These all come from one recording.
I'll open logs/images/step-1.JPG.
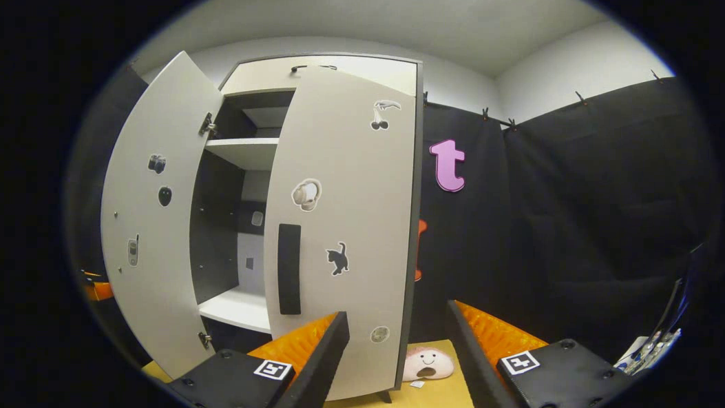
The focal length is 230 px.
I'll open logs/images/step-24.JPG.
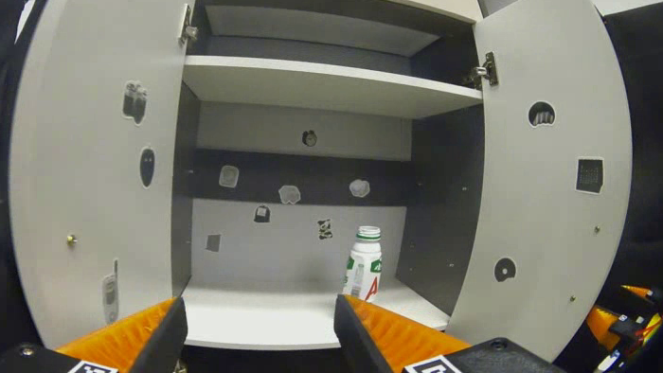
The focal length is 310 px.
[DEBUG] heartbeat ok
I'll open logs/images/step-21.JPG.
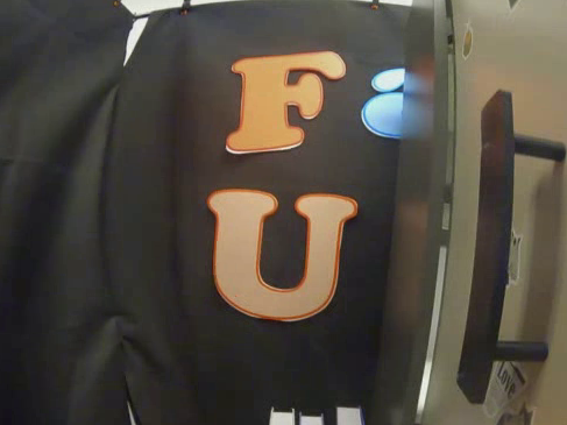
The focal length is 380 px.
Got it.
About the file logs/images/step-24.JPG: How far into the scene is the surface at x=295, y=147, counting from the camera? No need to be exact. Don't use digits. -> Sixty-four centimetres
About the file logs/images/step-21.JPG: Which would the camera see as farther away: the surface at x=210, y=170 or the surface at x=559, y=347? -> The surface at x=210, y=170
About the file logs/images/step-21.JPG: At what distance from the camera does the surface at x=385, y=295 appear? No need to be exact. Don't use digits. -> Seventy-two centimetres
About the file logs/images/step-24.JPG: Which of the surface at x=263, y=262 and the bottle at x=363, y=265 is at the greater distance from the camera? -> The surface at x=263, y=262
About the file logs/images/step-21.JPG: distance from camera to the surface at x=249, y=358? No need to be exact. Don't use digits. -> Seventy-seven centimetres
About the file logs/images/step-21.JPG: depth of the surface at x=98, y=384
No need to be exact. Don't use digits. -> Seventy-one centimetres
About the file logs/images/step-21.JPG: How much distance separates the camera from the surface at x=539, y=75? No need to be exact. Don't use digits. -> Fifteen centimetres
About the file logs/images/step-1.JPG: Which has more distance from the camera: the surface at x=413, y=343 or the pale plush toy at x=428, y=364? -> The surface at x=413, y=343
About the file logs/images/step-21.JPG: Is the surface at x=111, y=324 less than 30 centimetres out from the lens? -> No
